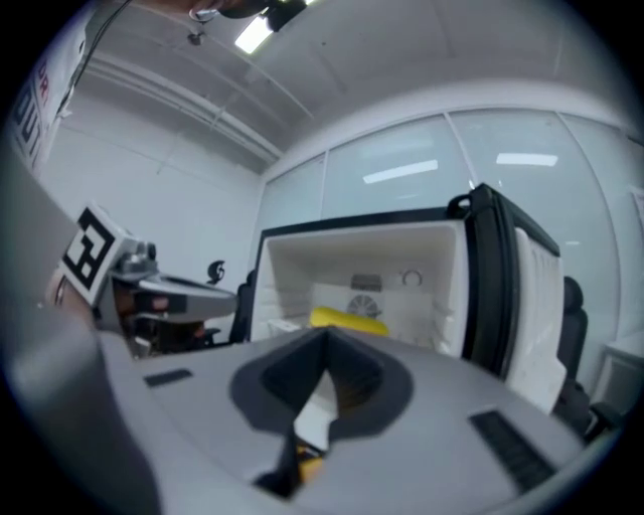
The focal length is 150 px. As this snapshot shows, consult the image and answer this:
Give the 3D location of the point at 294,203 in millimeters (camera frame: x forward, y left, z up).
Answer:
(1449, 300, 507)

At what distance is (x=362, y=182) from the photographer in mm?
1028

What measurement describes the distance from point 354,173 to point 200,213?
1661 millimetres

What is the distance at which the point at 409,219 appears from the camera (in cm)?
18.2

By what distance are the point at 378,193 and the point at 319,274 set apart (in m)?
0.757

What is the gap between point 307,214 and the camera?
1.299 meters

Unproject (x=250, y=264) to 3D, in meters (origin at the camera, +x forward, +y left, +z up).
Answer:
(1.746, 0.913, -0.117)

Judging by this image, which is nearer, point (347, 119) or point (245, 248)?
point (347, 119)

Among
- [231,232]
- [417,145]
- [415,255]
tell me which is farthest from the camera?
[231,232]

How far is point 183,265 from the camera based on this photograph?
1226 mm

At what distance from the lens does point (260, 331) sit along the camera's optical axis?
312 mm

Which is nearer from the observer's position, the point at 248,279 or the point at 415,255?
the point at 415,255

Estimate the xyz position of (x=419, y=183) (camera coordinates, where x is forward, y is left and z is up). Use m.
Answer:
(0.784, -0.574, 0.432)

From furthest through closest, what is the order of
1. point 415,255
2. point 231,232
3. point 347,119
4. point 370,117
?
1. point 231,232
2. point 347,119
3. point 370,117
4. point 415,255

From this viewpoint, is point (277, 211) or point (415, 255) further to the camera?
point (277, 211)

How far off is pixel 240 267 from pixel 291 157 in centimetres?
151.3

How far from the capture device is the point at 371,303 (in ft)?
1.221

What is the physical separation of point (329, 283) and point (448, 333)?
337 millimetres

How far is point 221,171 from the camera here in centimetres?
158.9

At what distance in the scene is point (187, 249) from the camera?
126.8 centimetres

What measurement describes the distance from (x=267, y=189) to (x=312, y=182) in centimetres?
88.0

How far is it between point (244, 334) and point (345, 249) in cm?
119.7

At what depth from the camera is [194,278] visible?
1.301 m
